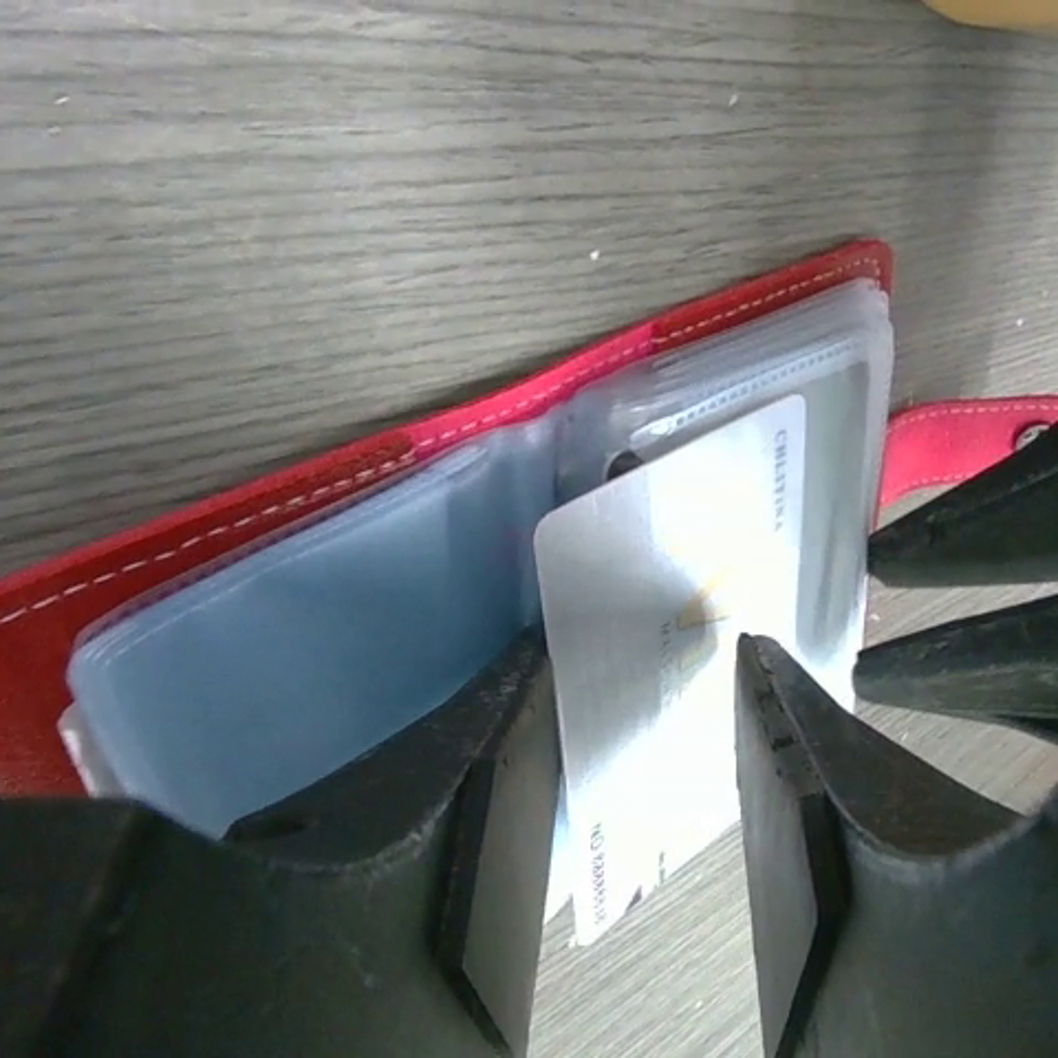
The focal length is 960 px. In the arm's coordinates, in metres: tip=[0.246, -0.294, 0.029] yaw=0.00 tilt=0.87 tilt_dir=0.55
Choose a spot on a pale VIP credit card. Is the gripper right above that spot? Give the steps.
Pale VIP credit card: at (671, 549)
Where the gripper would land: (645, 648)
Error right in the image ~ 0.002 m
Error up in the image ~ 0.018 m
Image right, in the arm's axes = (cos(yaw), sin(yaw)) = (cos(0.00), sin(0.00)) = (1.000, 0.000)
Image up, in the arm's axes = (-sin(yaw), cos(yaw)) = (0.000, 1.000)
Move = error right * image right + error up * image up = 0.002 * (1.000, 0.000) + 0.018 * (0.000, 1.000) = (0.002, 0.018) m
Goal = tip + move = (0.246, -0.294) + (0.002, 0.018) = (0.248, -0.276) m
Length of the move = sqrt(0.002**2 + 0.018**2) = 0.018 m
Lined up (within 0.02 m)? 0.018 < 0.02, so yes
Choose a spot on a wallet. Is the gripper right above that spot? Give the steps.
Wallet: at (411, 508)
Where the gripper would land: (645, 648)
Error right in the image ~ -0.033 m
Error up in the image ~ 0.032 m
Image right, in the arm's axes = (cos(yaw), sin(yaw)) = (cos(0.00), sin(0.00)) = (1.000, 0.000)
Image up, in the arm's axes = (-sin(yaw), cos(yaw)) = (0.000, 1.000)
Move = error right * image right + error up * image up = -0.033 * (1.000, 0.000) + 0.032 * (0.000, 1.000) = (-0.033, 0.032) m
Goal = tip + move = (0.246, -0.294) + (-0.033, 0.032) = (0.213, -0.262) m
Length of the move = sqrt((-0.033)**2 + 0.032**2) = 0.046 m
Lined up (within 0.02 m)? 0.046 >= 0.02, so no
